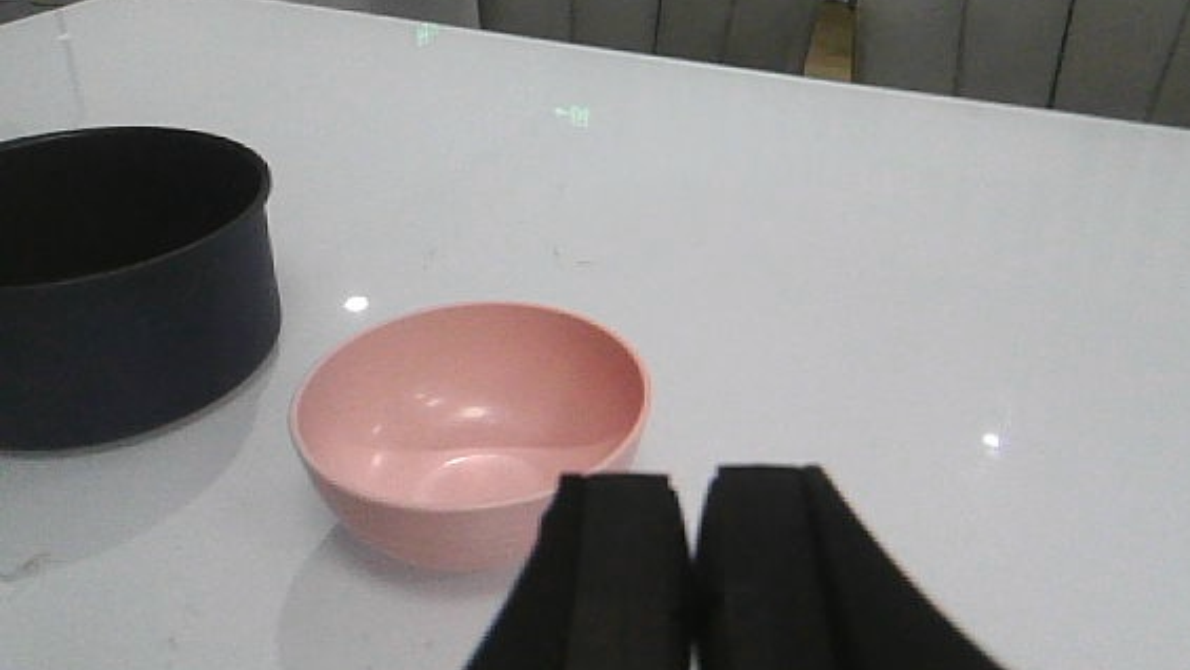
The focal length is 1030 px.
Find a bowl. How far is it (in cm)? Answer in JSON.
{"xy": [437, 430], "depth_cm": 43.7}
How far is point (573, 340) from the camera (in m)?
0.448
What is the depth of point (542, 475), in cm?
43.5
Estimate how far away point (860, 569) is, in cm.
9.1
